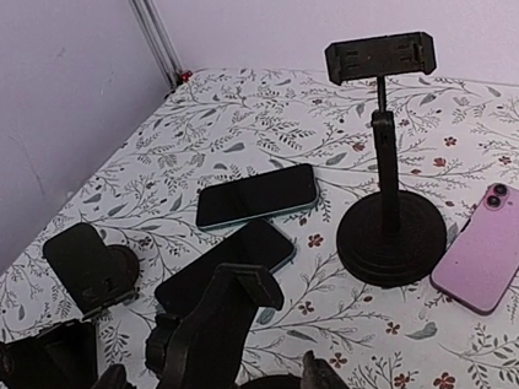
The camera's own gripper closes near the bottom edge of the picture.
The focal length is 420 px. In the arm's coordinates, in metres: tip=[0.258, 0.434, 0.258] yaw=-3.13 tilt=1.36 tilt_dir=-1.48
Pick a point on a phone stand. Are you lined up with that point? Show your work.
Phone stand: at (390, 242)
Where the gripper would land if lowered vertically: below the image
Error right in the image: about 0.094 m
Error up in the image: about 0.202 m
Image right, in the arm's axes = (cos(yaw), sin(yaw)) = (cos(-3.13), sin(-3.13)) = (-1.000, -0.012)
Image up, in the arm's axes = (-sin(yaw), cos(yaw)) = (0.012, -1.000)
Move = error right * image right + error up * image up = 0.094 * (-1.000, -0.012) + 0.202 * (0.012, -1.000) = (-0.092, -0.203) m
Target = tip + move = (0.258, 0.434) + (-0.092, -0.203) = (0.166, 0.231) m
Distance to move = sqrt((-0.092)^2 + (-0.203)^2) = 0.223 m
Lined up (within 0.02 m)? 0.223 >= 0.02, so no
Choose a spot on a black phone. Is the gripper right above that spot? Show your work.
Black phone: at (257, 243)
Where the gripper would land if lowered vertically: below the image
Error right in the image: about -0.036 m
Error up in the image: about 0.251 m
Image right, in the arm's axes = (cos(yaw), sin(yaw)) = (cos(-3.13), sin(-3.13)) = (-1.000, -0.012)
Image up, in the arm's axes = (-sin(yaw), cos(yaw)) = (0.012, -1.000)
Move = error right * image right + error up * image up = -0.036 * (-1.000, -0.012) + 0.251 * (0.012, -1.000) = (0.039, -0.251) m
Target = tip + move = (0.258, 0.434) + (0.039, -0.251) = (0.297, 0.183) m
Distance to move = sqrt(0.039^2 + (-0.251)^2) = 0.254 m
Lined up (within 0.02 m)? 0.254 >= 0.02, so no
